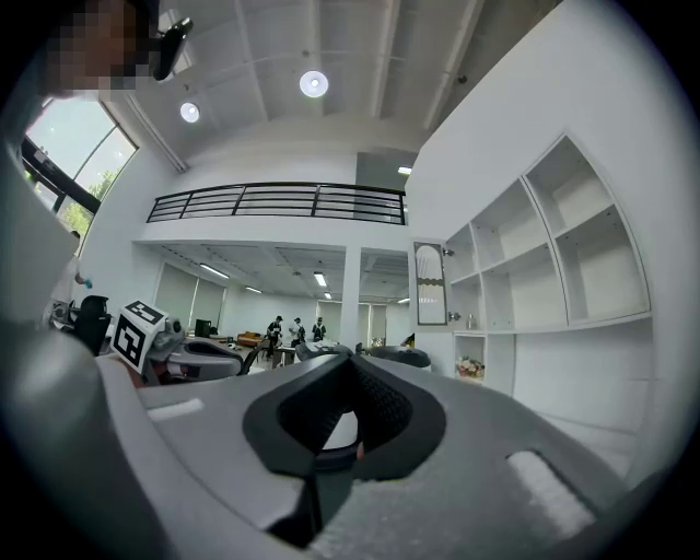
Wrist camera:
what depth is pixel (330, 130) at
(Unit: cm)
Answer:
Roughly 287 cm from the viewpoint.
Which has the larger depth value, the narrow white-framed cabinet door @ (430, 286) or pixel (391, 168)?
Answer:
Pixel (391, 168), it's more distant.
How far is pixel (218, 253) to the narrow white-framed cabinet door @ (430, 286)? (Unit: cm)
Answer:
approx 414 cm
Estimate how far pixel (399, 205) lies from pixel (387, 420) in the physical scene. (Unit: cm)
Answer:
Straight line: 302 cm.
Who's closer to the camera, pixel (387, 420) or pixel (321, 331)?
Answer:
That's pixel (387, 420).
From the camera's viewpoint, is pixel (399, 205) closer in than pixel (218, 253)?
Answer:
Yes
